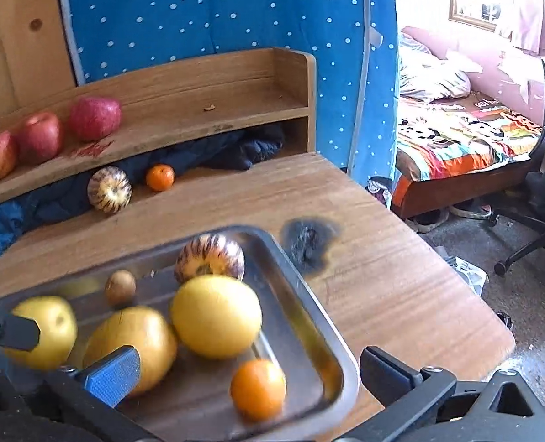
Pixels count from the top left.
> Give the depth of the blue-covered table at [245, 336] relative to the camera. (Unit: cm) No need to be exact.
I can't see the blue-covered table here.
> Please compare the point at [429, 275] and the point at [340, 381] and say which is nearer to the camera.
the point at [340, 381]
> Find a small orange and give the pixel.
[257, 388]
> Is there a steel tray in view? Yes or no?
yes
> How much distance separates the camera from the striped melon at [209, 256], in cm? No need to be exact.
I'd say 24 centimeters.
